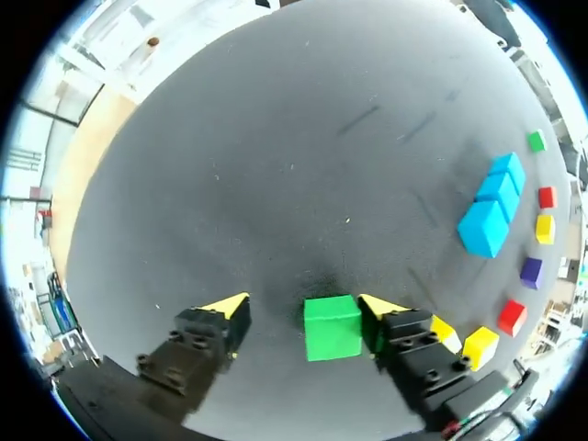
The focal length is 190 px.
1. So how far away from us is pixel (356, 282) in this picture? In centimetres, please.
About 11.8cm
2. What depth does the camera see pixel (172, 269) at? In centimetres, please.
About 12.1cm
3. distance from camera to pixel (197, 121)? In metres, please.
About 0.120m
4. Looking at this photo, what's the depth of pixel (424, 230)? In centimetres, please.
About 11.6cm
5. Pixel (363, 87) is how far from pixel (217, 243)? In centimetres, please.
About 15.8cm
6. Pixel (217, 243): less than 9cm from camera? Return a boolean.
False
